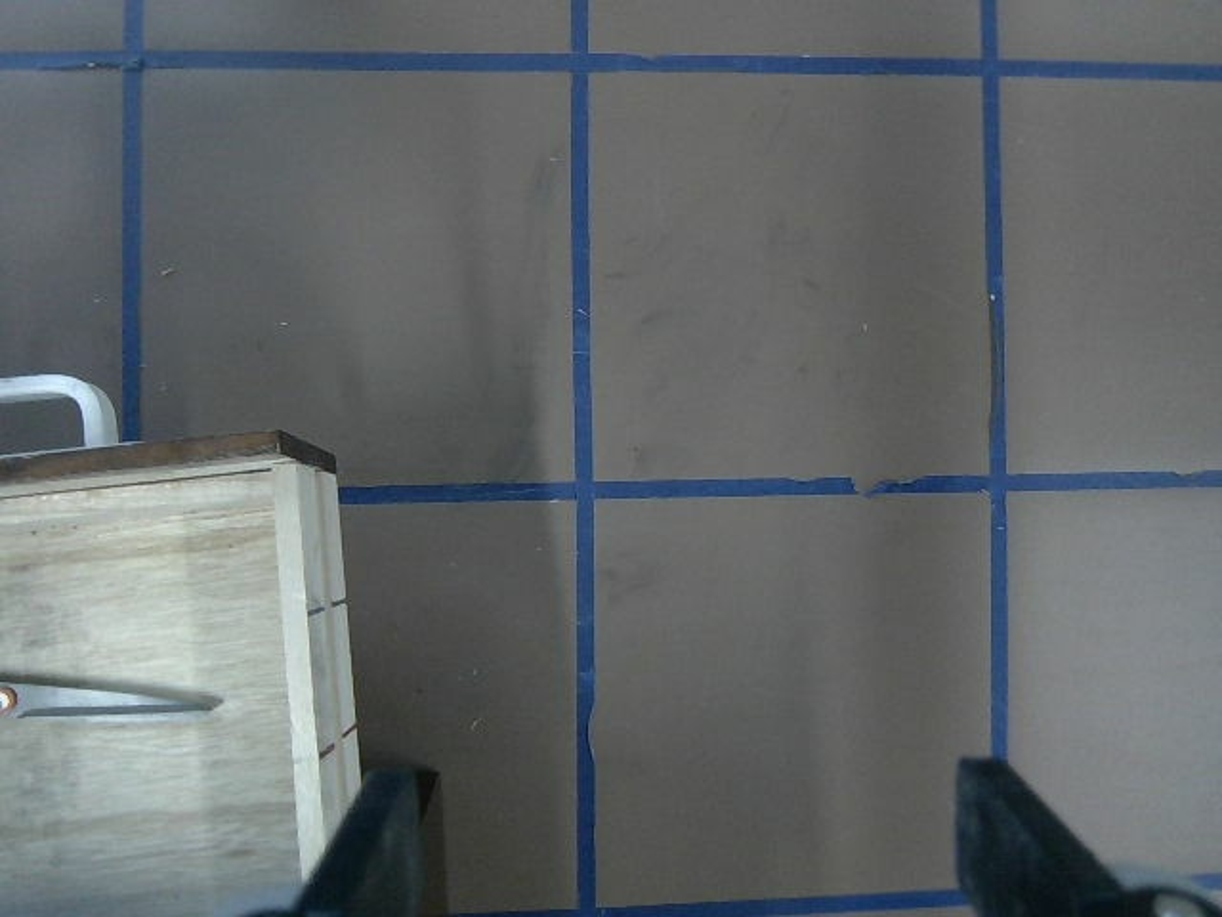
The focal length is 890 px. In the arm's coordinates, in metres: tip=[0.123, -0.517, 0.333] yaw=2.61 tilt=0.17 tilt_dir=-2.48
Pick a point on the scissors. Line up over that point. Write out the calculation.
Scissors: at (23, 698)
Spot straight below the gripper: (605, 600)
Offset right in the picture ≈ -0.241 m
Offset up in the picture ≈ -0.021 m
Picture right, in the arm's axes = (cos(yaw), sin(yaw)) = (cos(2.61), sin(2.61)) = (-0.862, 0.507)
Picture up, in the arm's axes = (-sin(yaw), cos(yaw)) = (-0.507, -0.862)
Move = offset right × picture right + offset up × picture up = -0.241 × (-0.862, 0.507) + (-0.021) × (-0.507, -0.862) = (0.218, -0.104) m
Target = tip + move = (0.123, -0.517) + (0.218, -0.104) = (0.341, -0.621) m
Distance to move = √(0.218² + (-0.104)²) = 0.242 m
Lined up already (within 0.02 m)? 0.242 ≥ 0.02, so no
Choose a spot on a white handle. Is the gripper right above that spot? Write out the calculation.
White handle: at (100, 425)
Spot straight below the gripper: (605, 600)
Offset right in the picture ≈ -0.201 m
Offset up in the picture ≈ 0.087 m
Picture right, in the arm's axes = (cos(yaw), sin(yaw)) = (cos(2.61), sin(2.61)) = (-0.862, 0.507)
Picture up, in the arm's axes = (-sin(yaw), cos(yaw)) = (-0.507, -0.862)
Move = offset right × picture right + offset up × picture up = -0.201 × (-0.862, 0.507) + 0.087 × (-0.507, -0.862) = (0.129, -0.177) m
Target = tip + move = (0.123, -0.517) + (0.129, -0.177) = (0.252, -0.694) m
Distance to move = √(0.129² + (-0.177)²) = 0.219 m
Lined up (within 0.02 m)? 0.219 ≥ 0.02, so no
